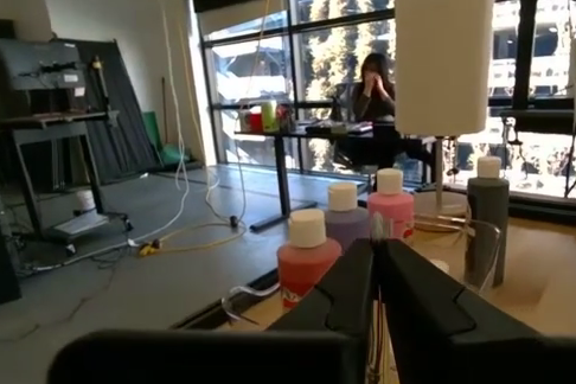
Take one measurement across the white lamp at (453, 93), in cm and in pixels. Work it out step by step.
Actual size ≈ 14.7 cm
Edge pixels: (396, 93), (487, 93)
Apparent size = 487 − 396 = 91 px
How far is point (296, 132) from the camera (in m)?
2.494
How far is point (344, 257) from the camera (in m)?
0.091
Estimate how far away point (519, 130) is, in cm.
113.5
